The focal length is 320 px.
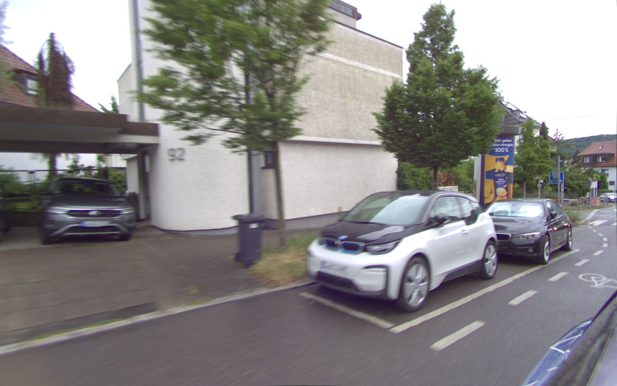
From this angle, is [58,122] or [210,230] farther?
[210,230]

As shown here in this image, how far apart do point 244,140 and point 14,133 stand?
6096 mm

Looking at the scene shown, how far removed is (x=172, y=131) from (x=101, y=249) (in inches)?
139

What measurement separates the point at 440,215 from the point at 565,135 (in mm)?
48007

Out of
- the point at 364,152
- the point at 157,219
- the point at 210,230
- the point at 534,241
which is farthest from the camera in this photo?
the point at 364,152

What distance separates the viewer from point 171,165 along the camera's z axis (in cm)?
893

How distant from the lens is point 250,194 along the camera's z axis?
11.1 meters

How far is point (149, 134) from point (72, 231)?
10.6 ft

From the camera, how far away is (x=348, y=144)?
12370 millimetres

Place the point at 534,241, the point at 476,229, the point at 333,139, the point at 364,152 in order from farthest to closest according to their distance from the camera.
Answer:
the point at 364,152
the point at 333,139
the point at 534,241
the point at 476,229

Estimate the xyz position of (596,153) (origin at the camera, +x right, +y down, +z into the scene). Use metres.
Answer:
(70.29, -8.16, 76.70)

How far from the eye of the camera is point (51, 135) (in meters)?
7.62

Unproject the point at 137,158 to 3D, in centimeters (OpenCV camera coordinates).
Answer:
(-601, -107, 1144)

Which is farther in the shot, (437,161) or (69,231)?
(437,161)

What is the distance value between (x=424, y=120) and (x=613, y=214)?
2485cm

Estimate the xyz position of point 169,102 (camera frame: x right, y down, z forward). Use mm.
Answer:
(-2260, -1394, 5344)

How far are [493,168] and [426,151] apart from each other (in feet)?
14.4

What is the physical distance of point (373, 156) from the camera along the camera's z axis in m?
13.3

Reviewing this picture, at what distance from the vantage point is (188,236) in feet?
28.4

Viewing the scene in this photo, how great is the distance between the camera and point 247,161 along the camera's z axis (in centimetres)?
1040

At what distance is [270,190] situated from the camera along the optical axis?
1096 centimetres

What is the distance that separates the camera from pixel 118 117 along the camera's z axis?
761 cm

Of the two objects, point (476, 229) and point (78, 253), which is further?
point (78, 253)
